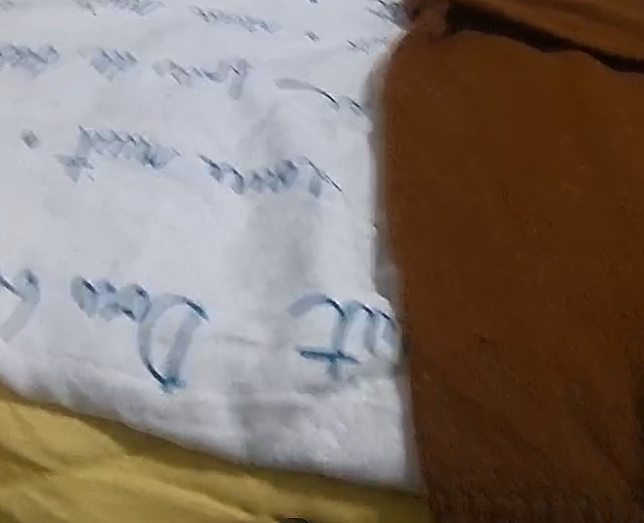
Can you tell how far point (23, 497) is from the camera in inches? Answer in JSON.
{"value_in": 6.2}
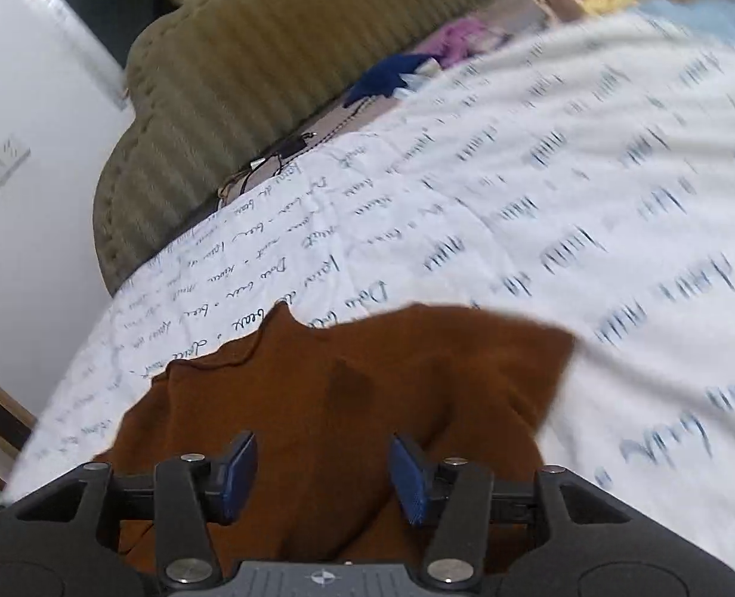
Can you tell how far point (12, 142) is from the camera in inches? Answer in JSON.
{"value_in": 35.6}
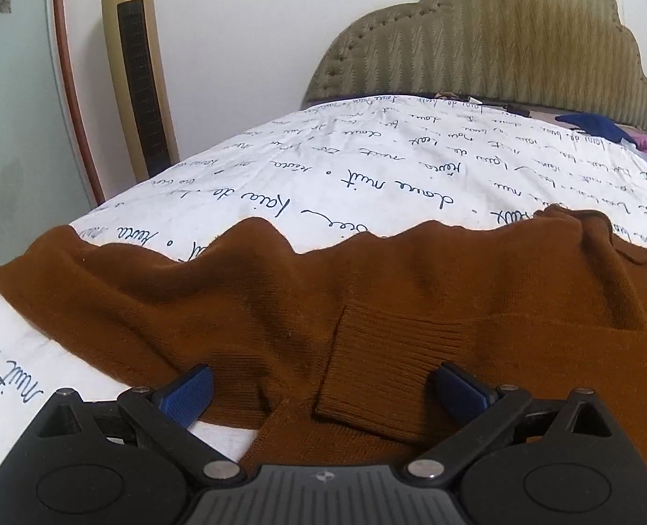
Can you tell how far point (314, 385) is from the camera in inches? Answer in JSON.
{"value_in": 5.5}
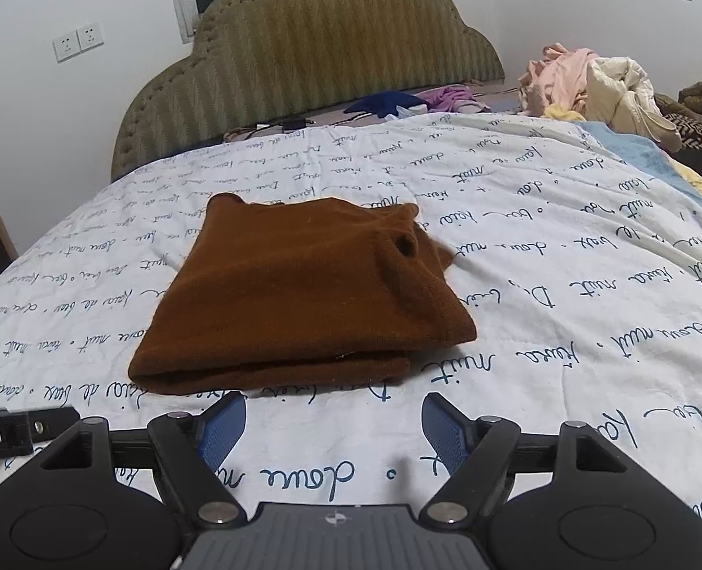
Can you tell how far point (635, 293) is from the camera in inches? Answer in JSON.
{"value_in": 9.8}
